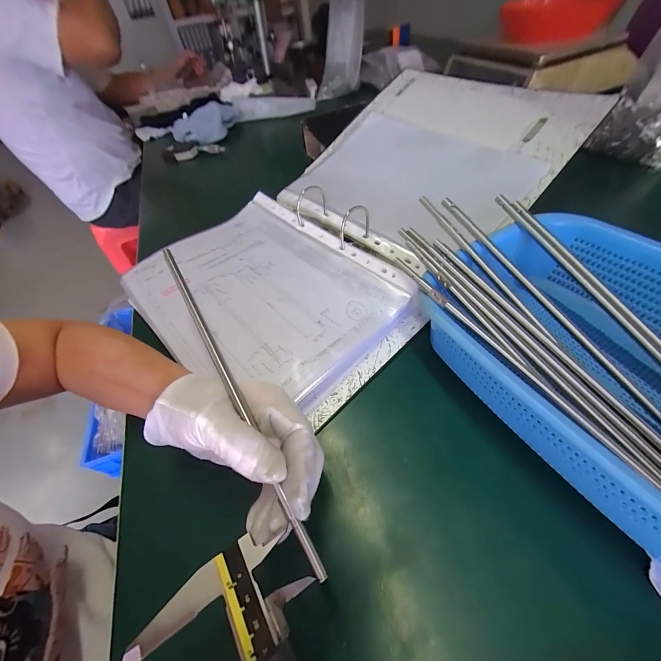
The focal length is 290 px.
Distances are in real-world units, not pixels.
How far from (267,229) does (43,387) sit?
0.982ft

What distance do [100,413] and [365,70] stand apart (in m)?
1.19

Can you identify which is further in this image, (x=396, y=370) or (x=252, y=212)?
(x=252, y=212)

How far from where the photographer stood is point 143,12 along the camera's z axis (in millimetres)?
1698

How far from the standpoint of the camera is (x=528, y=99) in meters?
0.42

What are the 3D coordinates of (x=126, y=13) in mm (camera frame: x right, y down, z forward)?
(-1226, -1905, 1731)

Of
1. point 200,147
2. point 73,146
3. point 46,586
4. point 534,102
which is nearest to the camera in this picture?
point 46,586

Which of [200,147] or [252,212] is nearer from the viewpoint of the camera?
[252,212]

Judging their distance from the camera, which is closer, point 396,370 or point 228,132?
point 396,370

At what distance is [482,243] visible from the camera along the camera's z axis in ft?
0.90

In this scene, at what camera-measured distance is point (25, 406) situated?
1.05 m

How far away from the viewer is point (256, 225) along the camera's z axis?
41.9 cm

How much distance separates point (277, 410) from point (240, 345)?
0.408 ft

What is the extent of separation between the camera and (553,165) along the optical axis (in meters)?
0.36

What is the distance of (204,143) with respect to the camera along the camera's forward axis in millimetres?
620

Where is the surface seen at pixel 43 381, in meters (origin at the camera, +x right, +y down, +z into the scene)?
(-0.261, 0.046, 0.261)

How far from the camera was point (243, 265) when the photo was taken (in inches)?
14.50

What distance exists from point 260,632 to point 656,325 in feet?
1.25

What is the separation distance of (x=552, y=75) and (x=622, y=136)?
18.5cm

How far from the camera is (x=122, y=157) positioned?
861 mm

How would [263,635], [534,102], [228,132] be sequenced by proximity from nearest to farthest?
[263,635] → [534,102] → [228,132]

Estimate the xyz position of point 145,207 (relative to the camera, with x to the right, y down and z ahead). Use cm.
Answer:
(-55.9, -37.2, 87.0)

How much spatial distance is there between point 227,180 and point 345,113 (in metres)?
0.34
